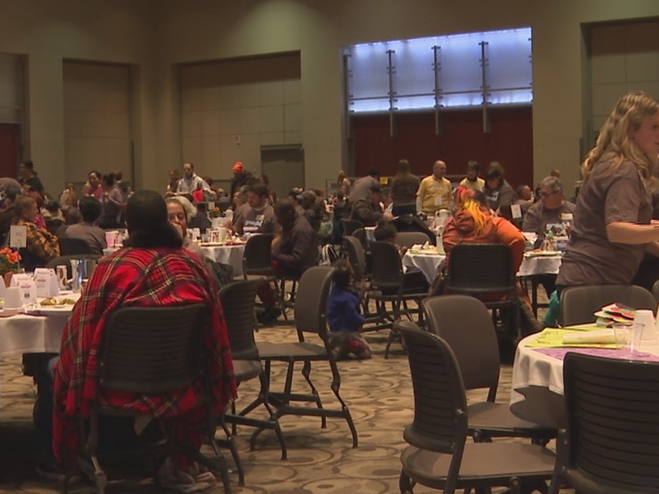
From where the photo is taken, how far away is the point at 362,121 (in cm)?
2402

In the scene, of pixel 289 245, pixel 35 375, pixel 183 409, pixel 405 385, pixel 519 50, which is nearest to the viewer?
pixel 183 409

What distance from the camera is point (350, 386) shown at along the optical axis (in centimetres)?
830

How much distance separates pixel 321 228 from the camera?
590 inches

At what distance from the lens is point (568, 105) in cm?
2155

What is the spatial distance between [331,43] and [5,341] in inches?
739

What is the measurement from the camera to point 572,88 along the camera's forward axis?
21491mm

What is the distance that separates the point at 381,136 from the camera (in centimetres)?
2393

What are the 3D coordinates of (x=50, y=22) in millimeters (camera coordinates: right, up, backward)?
(-5275, 4285, -23307)

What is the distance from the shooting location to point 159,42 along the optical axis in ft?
84.0

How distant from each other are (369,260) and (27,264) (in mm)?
3148

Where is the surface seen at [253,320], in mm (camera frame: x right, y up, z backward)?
(-364, -351, -6011)

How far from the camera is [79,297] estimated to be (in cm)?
548

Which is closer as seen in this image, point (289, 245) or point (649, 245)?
point (649, 245)

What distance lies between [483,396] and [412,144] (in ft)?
53.5

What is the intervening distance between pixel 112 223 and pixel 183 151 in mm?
12760

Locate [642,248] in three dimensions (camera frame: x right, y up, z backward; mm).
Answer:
(1286, -6, -5446)

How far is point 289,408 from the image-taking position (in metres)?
6.56

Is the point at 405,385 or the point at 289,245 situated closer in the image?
the point at 405,385

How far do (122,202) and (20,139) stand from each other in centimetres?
840

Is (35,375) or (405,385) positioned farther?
(405,385)

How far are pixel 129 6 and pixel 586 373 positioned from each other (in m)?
22.9

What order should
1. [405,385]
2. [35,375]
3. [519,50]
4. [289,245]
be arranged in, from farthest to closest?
1. [519,50]
2. [289,245]
3. [405,385]
4. [35,375]
